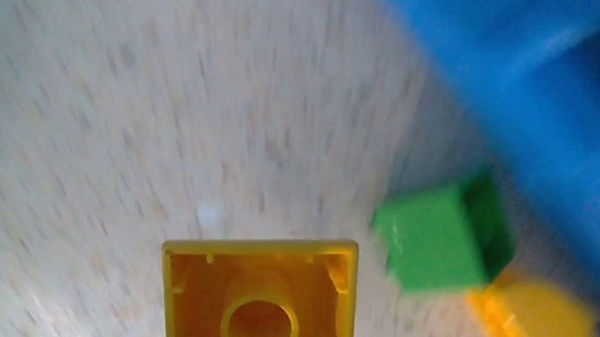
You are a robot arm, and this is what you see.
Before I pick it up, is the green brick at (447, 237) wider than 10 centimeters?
nope

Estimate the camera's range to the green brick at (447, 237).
about 14.1 centimeters

